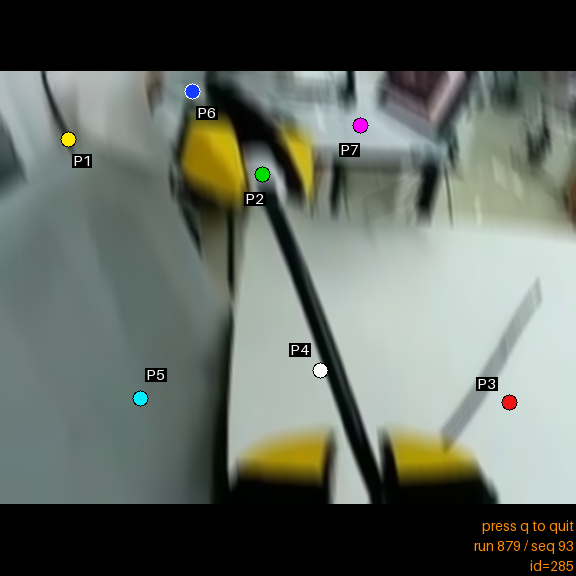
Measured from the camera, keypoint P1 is 26.8 centimetres away.
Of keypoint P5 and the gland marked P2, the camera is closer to the gland marked P2.
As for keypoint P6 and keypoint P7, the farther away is keypoint P7.
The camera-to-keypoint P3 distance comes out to 33.8 centimetres.
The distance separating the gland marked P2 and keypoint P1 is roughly 22.7 centimetres.
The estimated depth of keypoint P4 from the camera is 37.8 centimetres.
